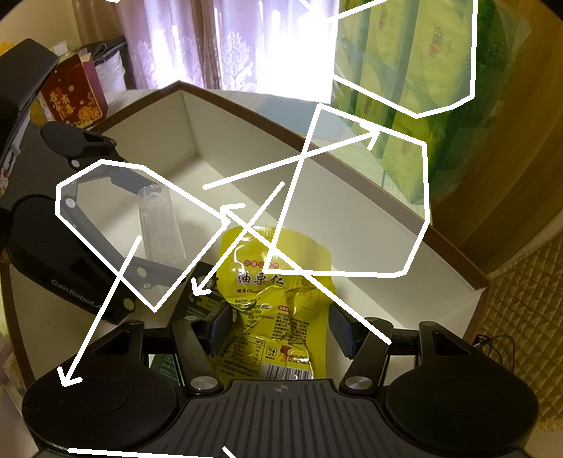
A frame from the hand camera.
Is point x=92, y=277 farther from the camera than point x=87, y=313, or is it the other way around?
point x=87, y=313
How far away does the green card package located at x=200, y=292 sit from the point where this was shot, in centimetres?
20.1 cm
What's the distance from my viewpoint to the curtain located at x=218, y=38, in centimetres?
95.4 cm
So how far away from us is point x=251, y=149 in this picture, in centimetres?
22.1 cm
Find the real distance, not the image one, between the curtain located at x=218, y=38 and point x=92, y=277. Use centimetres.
132.3 cm
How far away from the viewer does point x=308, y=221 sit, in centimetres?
22.9 cm
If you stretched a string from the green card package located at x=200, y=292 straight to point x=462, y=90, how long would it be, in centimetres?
28.6 cm
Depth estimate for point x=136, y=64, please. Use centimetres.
113.1 cm
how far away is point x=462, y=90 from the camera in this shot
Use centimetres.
15.8 cm
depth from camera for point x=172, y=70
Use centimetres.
116.2 cm
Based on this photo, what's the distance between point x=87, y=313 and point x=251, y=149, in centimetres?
23.4 cm
